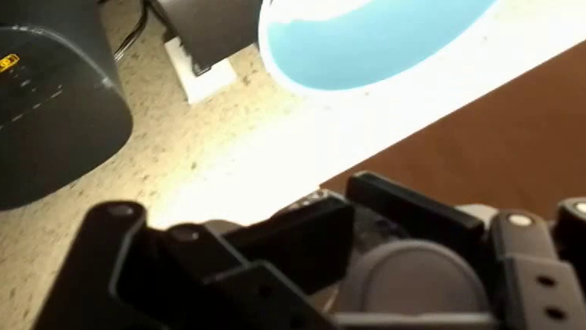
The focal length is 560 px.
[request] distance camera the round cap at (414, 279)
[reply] In camera coordinates, the round cap at (414, 279) has a depth of 113 mm.
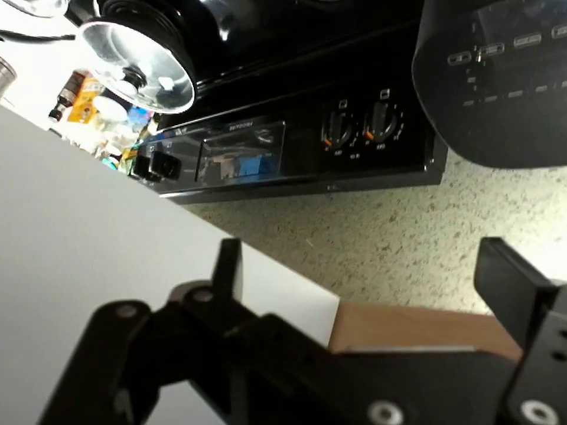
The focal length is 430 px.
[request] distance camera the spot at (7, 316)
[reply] In camera coordinates, the spot at (7, 316) has a depth of 192 mm.
